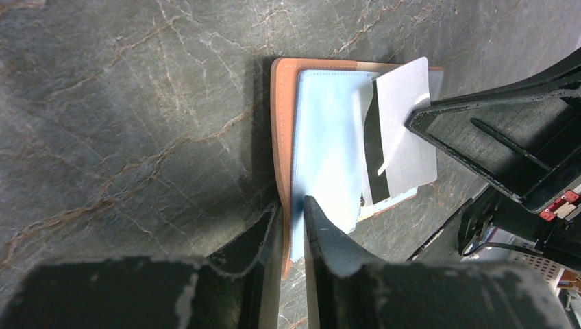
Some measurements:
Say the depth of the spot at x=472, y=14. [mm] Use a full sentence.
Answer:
Measured from the camera, the spot at x=472, y=14 is 221 mm away.
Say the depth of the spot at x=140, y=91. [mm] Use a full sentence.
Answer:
Measured from the camera, the spot at x=140, y=91 is 94 mm away.
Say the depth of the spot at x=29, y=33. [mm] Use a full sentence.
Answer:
Measured from the camera, the spot at x=29, y=33 is 74 mm away.
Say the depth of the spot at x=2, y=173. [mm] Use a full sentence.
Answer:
Measured from the camera, the spot at x=2, y=173 is 79 mm away.
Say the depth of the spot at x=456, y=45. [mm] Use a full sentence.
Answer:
Measured from the camera, the spot at x=456, y=45 is 221 mm away.
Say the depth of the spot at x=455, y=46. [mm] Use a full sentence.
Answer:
Measured from the camera, the spot at x=455, y=46 is 220 mm away.
